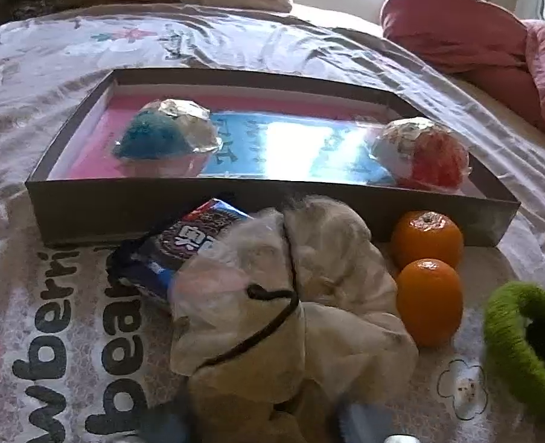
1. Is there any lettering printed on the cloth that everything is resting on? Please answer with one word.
Yes
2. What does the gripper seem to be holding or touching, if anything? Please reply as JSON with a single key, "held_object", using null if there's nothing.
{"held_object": "pale see-through bag with a dark tie"}
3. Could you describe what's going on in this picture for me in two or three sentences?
A shallow grey-sided box with two shiny wrapped balls in it, one blue and white and one red, sits on a pale cloth printed with dark lettering. In front of it are a pale see-through bag with a dark tie, a dark packet and two small orange fruits, with a fuzzy green curved object at the right edge. Something pink and soft, like a cushion, is in the background.
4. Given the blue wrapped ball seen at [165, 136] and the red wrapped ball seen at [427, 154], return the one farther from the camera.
red wrapped ball
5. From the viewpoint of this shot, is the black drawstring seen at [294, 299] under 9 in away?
Yes.
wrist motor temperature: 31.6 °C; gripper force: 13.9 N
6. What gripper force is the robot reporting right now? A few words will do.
13.9 N
